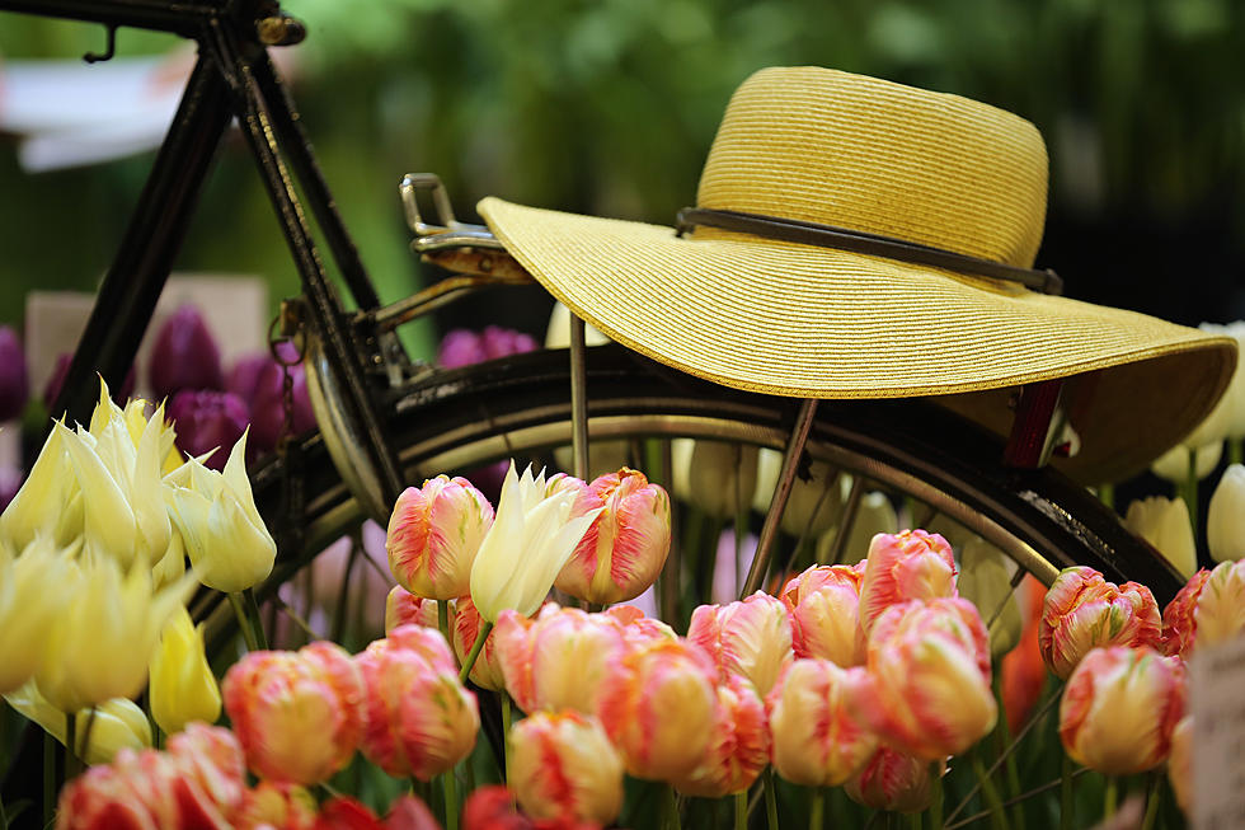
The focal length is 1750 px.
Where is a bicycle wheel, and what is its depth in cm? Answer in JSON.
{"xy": [729, 415], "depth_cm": 100.3}
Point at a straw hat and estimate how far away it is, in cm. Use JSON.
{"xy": [875, 271], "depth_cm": 96.7}
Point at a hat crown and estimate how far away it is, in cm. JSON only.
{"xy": [879, 162], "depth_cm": 100.4}
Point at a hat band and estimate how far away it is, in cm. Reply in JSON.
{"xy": [864, 245], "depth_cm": 99.6}
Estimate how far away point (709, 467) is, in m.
1.129
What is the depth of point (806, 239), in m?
1.004
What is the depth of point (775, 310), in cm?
93.1
